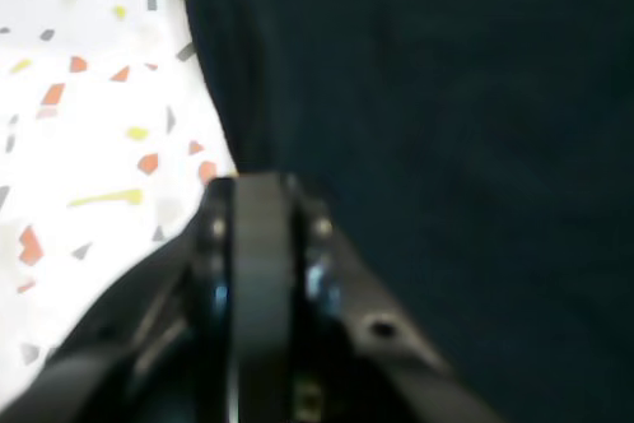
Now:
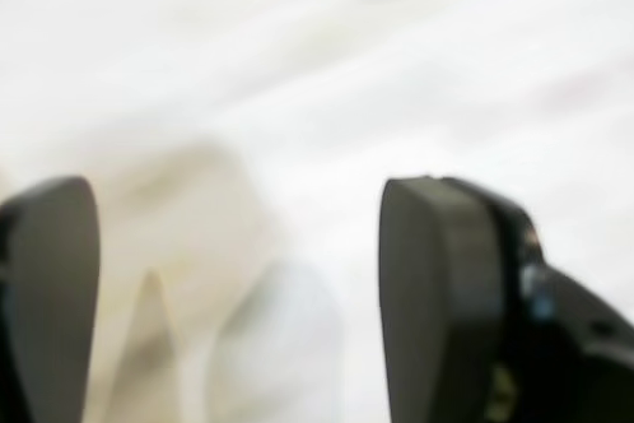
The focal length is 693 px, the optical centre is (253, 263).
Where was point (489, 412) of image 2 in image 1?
on the gripper
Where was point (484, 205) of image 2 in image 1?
on the gripper
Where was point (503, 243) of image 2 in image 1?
on the gripper
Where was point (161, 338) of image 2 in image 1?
out of view
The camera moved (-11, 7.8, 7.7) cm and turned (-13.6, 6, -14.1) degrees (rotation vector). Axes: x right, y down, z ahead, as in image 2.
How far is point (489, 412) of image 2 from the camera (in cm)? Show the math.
In image 1: it moves with the camera, so can't triangulate
Depth ≈ 8.6 cm
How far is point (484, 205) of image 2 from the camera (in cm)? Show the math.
In image 1: it moves with the camera, so can't triangulate
Depth ≈ 8.4 cm
